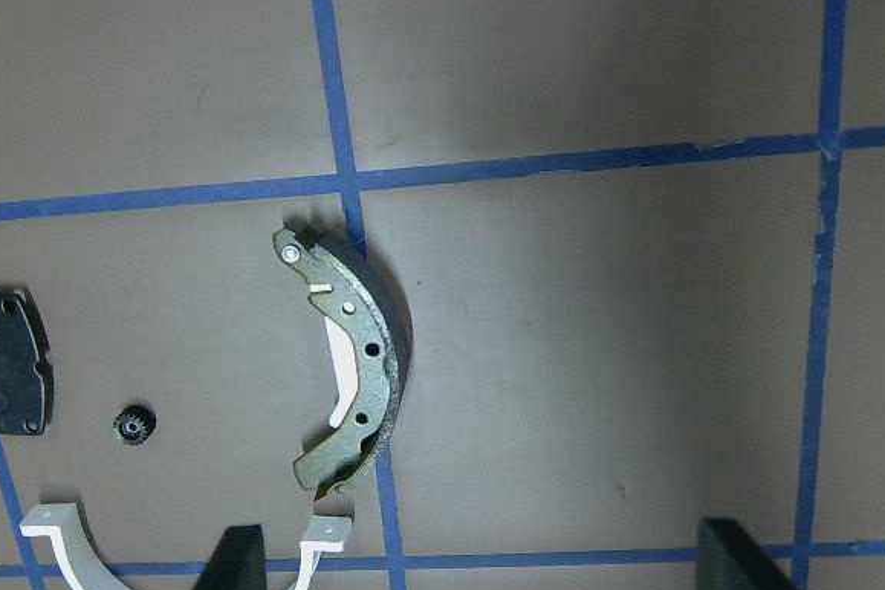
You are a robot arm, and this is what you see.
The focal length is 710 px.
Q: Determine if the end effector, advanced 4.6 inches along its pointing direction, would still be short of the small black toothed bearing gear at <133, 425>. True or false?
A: true
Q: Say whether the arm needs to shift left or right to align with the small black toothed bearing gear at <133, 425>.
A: left
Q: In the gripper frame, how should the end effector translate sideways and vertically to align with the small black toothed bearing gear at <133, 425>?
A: left by 7.3 inches and down by 2.2 inches
